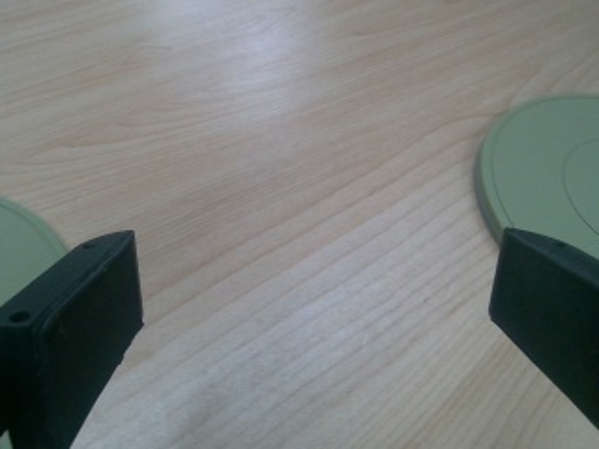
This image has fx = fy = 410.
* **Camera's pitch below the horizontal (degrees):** 56°
